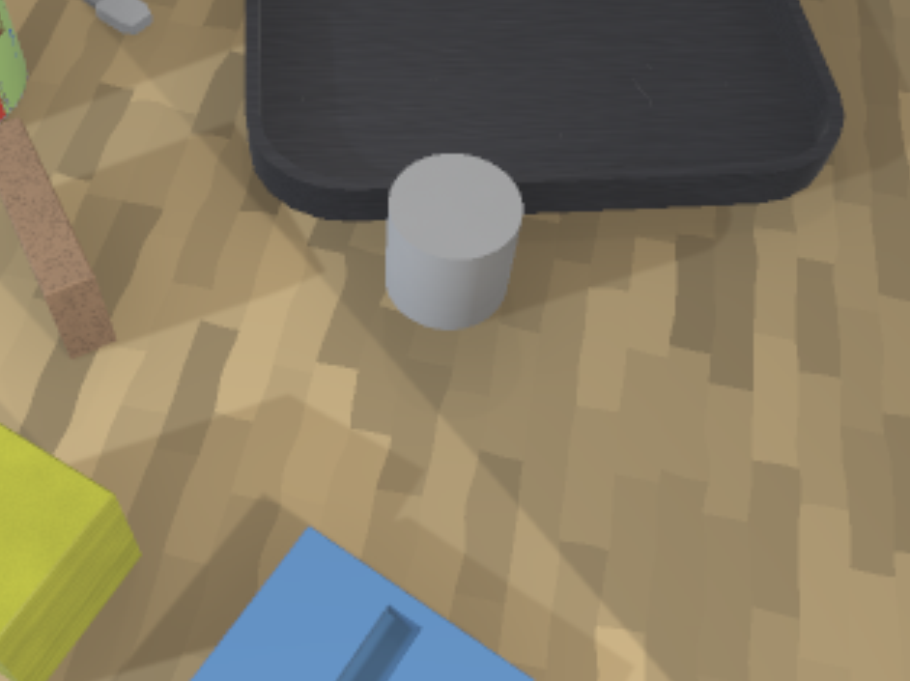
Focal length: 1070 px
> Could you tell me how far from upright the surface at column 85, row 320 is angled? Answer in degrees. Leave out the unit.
0
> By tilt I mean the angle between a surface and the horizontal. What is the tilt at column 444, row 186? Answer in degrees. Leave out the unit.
0
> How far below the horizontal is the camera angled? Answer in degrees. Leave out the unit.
59
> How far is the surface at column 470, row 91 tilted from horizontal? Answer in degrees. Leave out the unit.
0
